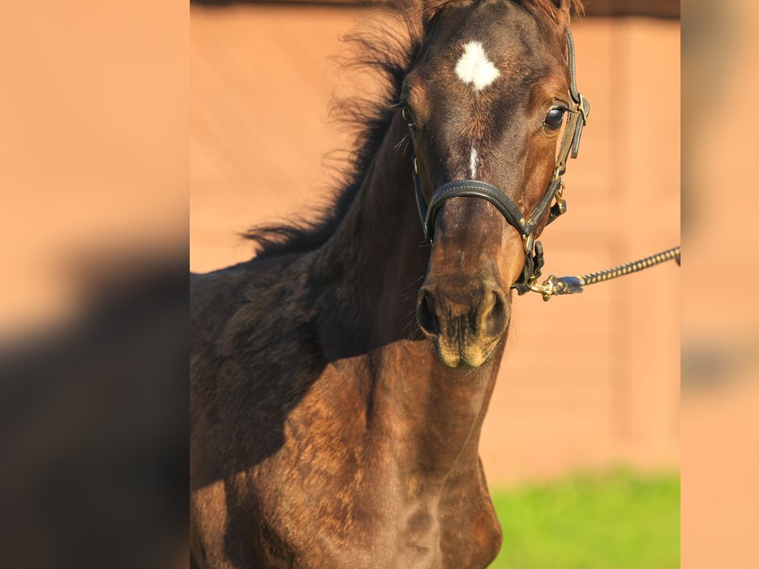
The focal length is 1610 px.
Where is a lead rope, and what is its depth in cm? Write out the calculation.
Location: (600, 275)
Edges: (535, 293), (679, 253)
Size in the image = √((679 - 535)² + (293 - 253)²) = 149 px
True size ≈ 17.0 cm
Distance from the camera = focal length × true size / size in the image = 1610 × 17.0 / 149 = 183.7 cm
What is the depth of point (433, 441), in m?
1.866
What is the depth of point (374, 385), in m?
1.882
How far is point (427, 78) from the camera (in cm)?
176.8
